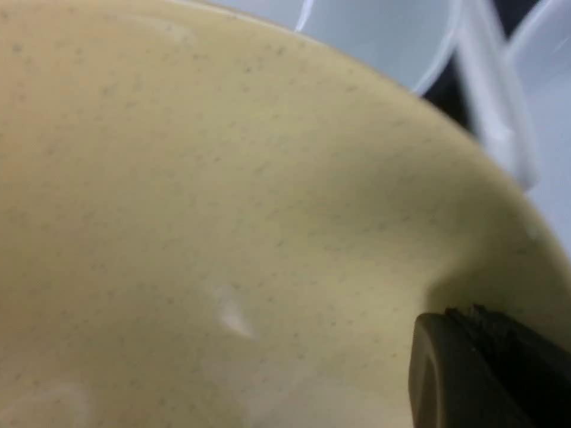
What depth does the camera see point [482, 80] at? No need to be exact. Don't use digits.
One hundred sixty-one millimetres.
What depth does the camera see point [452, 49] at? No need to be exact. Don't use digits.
One hundred fifty-six millimetres.
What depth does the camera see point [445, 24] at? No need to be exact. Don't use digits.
One hundred fifty-five millimetres.
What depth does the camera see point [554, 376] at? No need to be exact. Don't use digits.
Eighty-two millimetres.
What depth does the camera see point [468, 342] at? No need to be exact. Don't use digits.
Ninety-three millimetres.
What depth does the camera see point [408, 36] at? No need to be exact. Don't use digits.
One hundred fifty-nine millimetres.
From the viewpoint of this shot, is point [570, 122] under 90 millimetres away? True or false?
False.
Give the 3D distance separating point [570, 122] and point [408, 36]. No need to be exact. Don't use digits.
Eighty-one millimetres.
